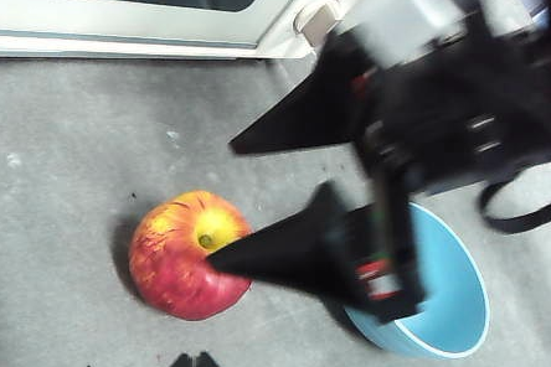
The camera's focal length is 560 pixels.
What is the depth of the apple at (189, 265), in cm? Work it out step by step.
Real span: about 7.3 cm
Edges: (189, 192), (189, 319)
Apparent span = 319 - 192 = 127 px
Depth = focal length * real span / apparent span = 560 * 7.3 / 127 = 32.2 cm
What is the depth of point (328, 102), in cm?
29.4
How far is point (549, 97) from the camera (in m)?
0.217
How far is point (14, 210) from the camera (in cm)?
33.9
